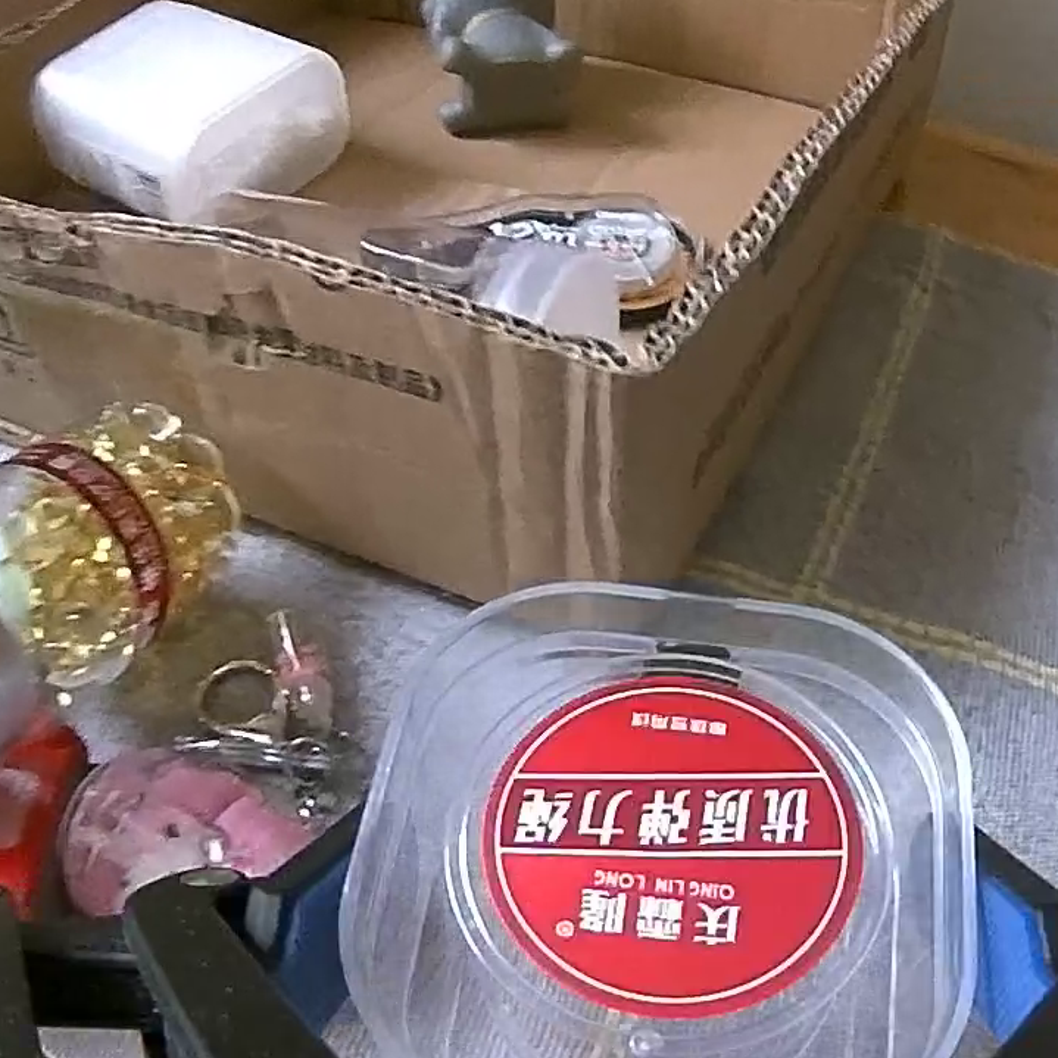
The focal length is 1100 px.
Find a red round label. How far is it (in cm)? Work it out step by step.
Location: (674, 861)
Endpoints: (512, 755), (834, 940)
Apparent span = sqrt((834 - 512)**2 + (940 - 755)**2) = 371 px
True span ~ 4.0 cm
Depth = focal length * true span / apparent span = 1100 * 4.0 / 371 = 11.9 cm
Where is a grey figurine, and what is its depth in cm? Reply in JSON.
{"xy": [495, 36], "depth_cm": 30.6}
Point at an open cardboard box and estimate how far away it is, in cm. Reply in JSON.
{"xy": [350, 387], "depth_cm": 18.9}
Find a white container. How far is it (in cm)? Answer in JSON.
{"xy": [187, 100], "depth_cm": 26.0}
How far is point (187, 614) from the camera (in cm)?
22.4
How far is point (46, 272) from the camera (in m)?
0.20
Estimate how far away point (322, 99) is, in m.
0.28
